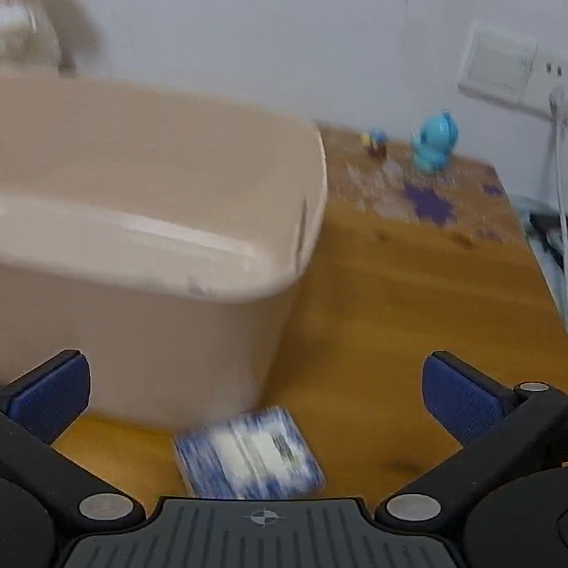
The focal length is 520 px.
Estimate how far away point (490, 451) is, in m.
0.07
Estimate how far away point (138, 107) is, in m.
0.37
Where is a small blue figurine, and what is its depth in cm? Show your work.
Pixel: (435, 140)
Endpoints: (420, 172), (447, 111)
Size in the image = sqrt((447 - 420)^2 + (172 - 111)^2) = 67 px
True size: about 7.8 cm
Depth = focal length * true size / size in the image = 520 * 7.8 / 67 = 60.5 cm
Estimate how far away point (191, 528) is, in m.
0.05
